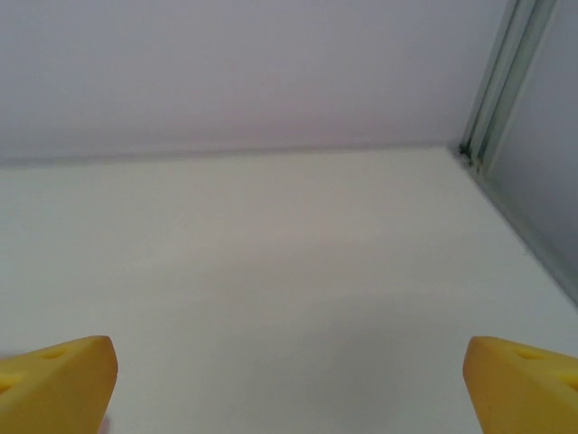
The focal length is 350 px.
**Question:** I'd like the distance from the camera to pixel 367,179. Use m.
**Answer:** approximately 0.401 metres

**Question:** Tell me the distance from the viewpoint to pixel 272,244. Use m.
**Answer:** approximately 0.323 metres

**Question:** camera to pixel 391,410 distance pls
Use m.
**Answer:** approximately 0.212 metres

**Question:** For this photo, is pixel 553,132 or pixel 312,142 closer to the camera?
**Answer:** pixel 553,132

